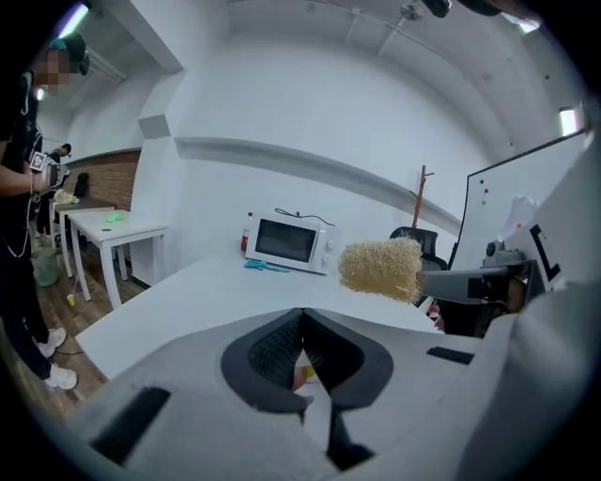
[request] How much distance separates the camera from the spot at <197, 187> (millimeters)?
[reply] Maybe 1030 mm.
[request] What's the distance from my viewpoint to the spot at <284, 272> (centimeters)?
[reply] Looks like 64.3 cm.
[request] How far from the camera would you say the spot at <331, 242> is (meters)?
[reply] It's about 0.654 m away.
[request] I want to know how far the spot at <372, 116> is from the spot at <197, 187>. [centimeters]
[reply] Best guess: 160.5 cm.
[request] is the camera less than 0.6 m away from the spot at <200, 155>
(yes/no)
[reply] no
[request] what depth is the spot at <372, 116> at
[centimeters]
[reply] The spot at <372, 116> sits about 88.0 cm away.
